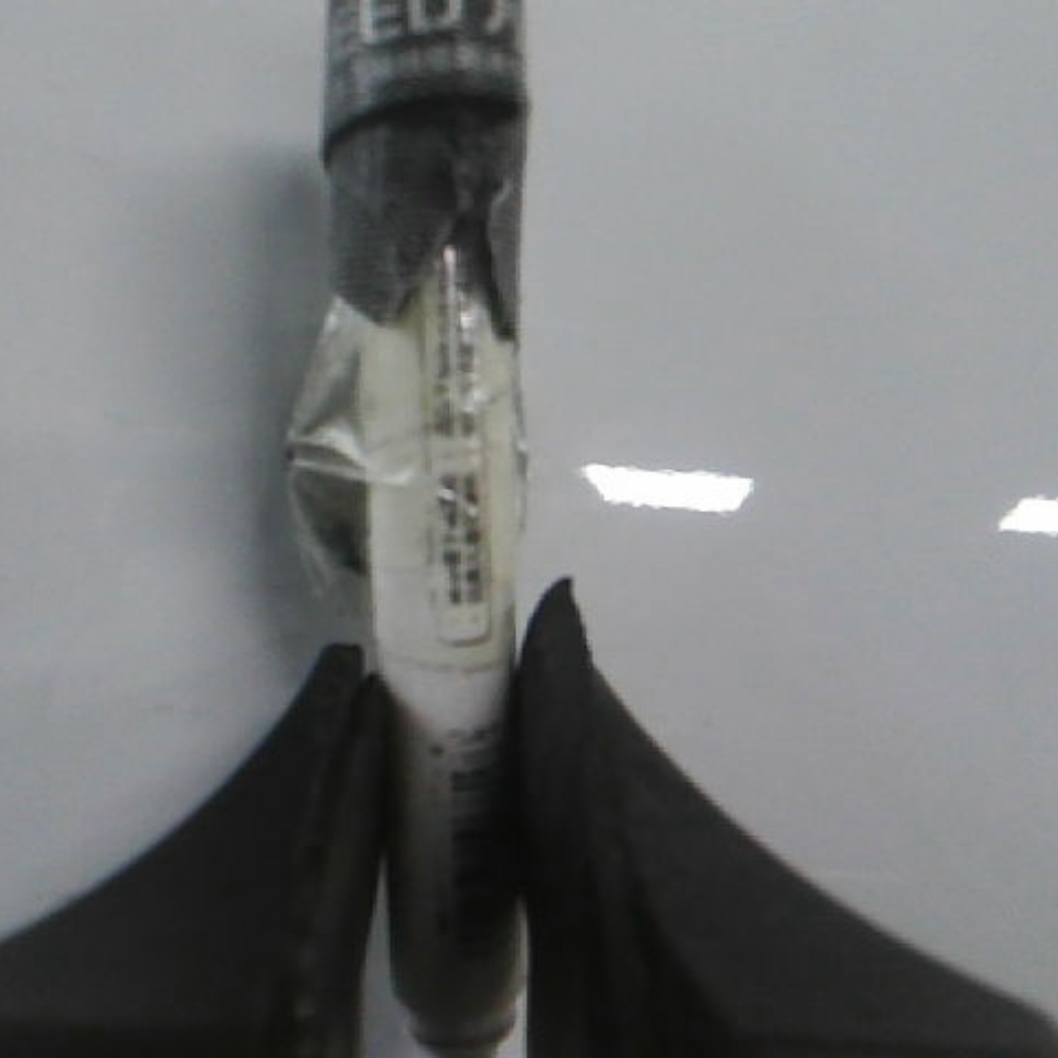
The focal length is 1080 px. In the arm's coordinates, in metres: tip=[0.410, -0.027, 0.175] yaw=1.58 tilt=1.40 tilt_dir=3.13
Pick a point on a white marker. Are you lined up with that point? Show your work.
White marker: pixel (446, 554)
Where the gripper would land, going straight down: (453, 793)
Offset right in the image ≈ -0.006 m
Offset up in the image ≈ 0.000 m
Image right, in the arm's axes = (cos(yaw), sin(yaw)) = (cos(1.58), sin(1.58)) = (-0.009, 1.000)
Image up, in the arm's axes = (-sin(yaw), cos(yaw)) = (-1.000, -0.009)
Move = offset right × image right + offset up × image up = -0.006 × (-0.009, 1.000) + 0.000 × (-1.000, -0.009) = (0.000, -0.006) m
New position = tip + move = (0.410, -0.027) + (0.000, -0.006) = (0.410, -0.033) m
Length of the move = √(0.000² + (-0.006)²) = 0.006 m
Lined up (within 0.02 m)? 0.006 < 0.02, so yes
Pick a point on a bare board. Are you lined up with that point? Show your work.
Bare board: pixel (898, 265)
Where the gripper would land, going straight down: (453, 793)
Offset right in the image ≈ 0.056 m
Offset up in the image ≈ 0.063 m
Image right, in the arm's axes = (cos(yaw), sin(yaw)) = (cos(1.58), sin(1.58)) = (-0.009, 1.000)
Image up, in the arm's axes = (-sin(yaw), cos(yaw)) = (-1.000, -0.009)
Move = offset right × image right + offset up × image up = 0.056 × (-0.009, 1.000) + 0.063 × (-1.000, -0.009) = (-0.064, 0.055) m
New position = tip + move = (0.410, -0.027) + (-0.064, 0.055) = (0.346, 0.028) m
Length of the move = √((-0.064)² + 0.055²) = 0.084 m
Lined up (within 0.02 m)? 0.084 ≥ 0.02, so no
